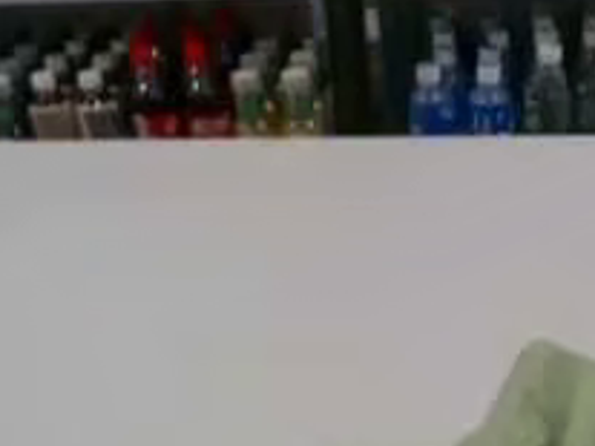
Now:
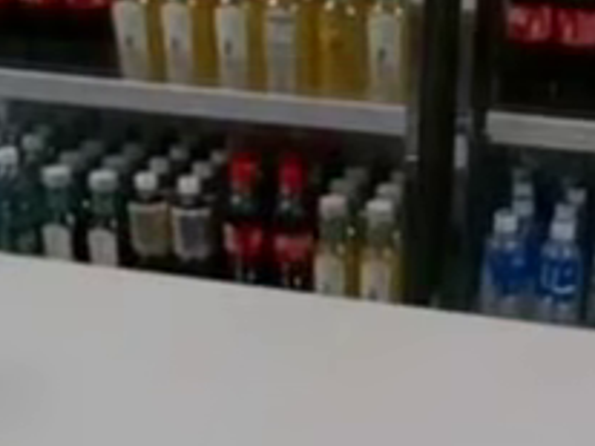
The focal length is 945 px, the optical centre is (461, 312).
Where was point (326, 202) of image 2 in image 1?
[237, 77]
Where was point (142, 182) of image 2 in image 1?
[39, 82]
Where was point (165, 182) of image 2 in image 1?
[64, 79]
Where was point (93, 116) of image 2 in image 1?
out of view
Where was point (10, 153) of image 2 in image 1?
out of view
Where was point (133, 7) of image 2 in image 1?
out of view
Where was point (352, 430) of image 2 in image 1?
[267, 261]
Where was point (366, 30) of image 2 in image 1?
out of view
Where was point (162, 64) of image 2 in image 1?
out of view
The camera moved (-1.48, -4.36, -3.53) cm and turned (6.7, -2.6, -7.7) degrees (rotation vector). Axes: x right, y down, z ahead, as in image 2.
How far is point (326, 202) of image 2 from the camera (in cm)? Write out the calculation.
Same point in image 1: (237, 77)
Lens distortion: small
Corrected for the turn = (237, 77) rotated by (-6.7, 2.6, 7.7) degrees = (311, 169)
Shift in y = 169 − 202 = -33 px
Pixels from centre = 169 − 312 = -143 px
Depth = (focal length × move down − pixels from centre × move ahead) / shift = (945 × (-4.36) − (-143) × (-3.53)) / (-33) = (-4120.2 − 504.79) / (-33) = -4624.99 / (-33) = 140.2 cm
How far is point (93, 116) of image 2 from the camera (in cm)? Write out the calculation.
Same point in image 1: out of view, so can't triangulate
Estimated depth ≈ 160.2 cm
